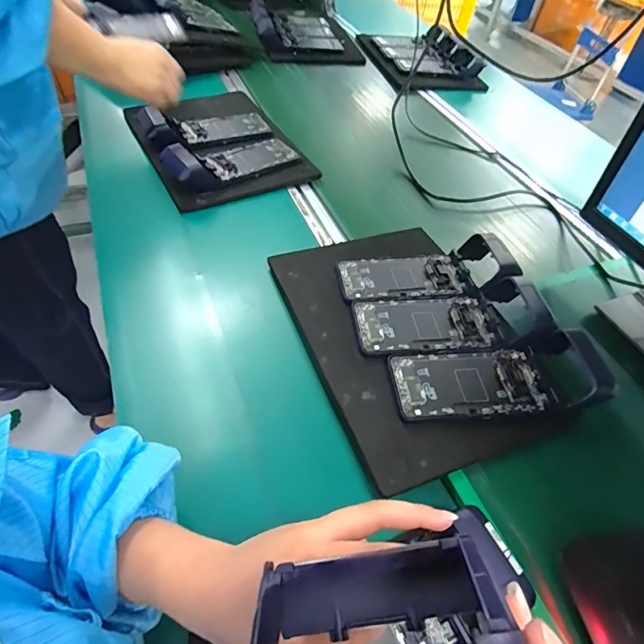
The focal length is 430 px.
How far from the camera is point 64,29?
471mm

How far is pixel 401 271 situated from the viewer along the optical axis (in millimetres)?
567

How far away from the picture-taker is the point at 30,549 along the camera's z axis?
0.809ft

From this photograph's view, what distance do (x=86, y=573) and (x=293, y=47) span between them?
121.5cm

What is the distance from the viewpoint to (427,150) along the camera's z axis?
95.3 cm

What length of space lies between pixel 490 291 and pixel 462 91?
818 millimetres

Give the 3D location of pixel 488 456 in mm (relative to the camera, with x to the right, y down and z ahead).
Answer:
(164, 132, 421)

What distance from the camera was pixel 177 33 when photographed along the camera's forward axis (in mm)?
826

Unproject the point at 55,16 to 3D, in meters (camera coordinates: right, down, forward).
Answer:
(-0.283, -0.324, 0.456)

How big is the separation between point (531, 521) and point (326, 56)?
3.853ft

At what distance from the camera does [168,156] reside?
652 millimetres

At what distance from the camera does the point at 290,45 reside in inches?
43.68

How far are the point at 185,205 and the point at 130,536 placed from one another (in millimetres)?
505

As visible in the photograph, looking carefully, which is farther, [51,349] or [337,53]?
[337,53]

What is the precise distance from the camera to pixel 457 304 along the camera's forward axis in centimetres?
52.6

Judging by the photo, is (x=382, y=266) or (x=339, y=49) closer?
(x=382, y=266)

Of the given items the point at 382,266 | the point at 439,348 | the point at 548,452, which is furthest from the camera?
the point at 382,266

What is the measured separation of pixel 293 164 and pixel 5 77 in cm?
40.5

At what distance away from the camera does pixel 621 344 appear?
56.3cm

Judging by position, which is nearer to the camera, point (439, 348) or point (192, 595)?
point (192, 595)

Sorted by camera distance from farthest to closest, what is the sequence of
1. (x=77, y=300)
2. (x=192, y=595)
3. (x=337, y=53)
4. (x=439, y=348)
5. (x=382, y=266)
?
(x=337, y=53) → (x=77, y=300) → (x=382, y=266) → (x=439, y=348) → (x=192, y=595)

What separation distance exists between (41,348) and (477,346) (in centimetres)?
90.1

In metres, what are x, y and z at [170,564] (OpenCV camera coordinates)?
(-0.090, 0.144, 0.254)
